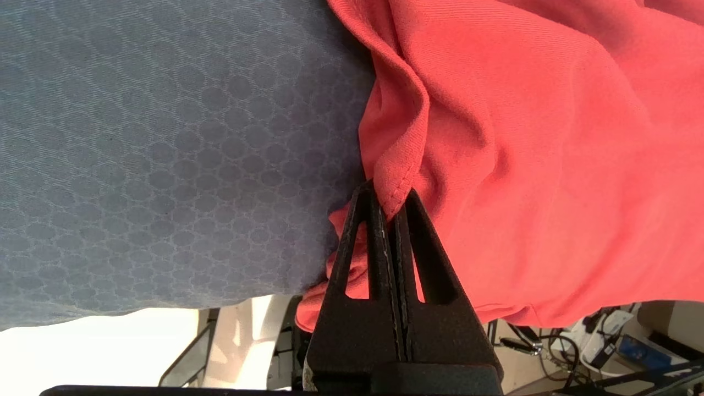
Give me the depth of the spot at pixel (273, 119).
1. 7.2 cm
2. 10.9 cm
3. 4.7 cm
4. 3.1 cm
2.
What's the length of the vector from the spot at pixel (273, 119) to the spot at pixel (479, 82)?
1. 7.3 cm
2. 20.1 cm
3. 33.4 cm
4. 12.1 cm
1.
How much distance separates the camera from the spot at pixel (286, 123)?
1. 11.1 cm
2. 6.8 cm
1.
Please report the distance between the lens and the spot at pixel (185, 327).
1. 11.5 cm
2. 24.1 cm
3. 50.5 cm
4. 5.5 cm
3.
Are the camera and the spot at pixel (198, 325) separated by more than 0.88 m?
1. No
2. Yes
1.
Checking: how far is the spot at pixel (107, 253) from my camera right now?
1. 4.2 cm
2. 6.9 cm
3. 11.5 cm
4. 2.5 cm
3.
